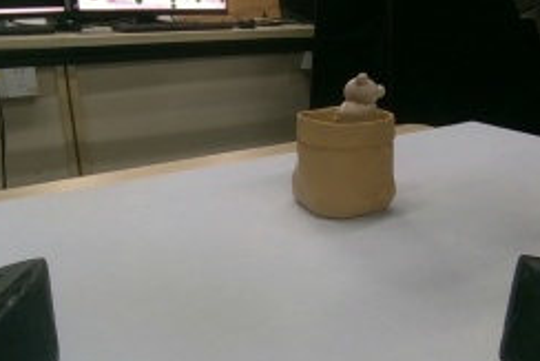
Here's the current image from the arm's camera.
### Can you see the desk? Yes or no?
Yes.

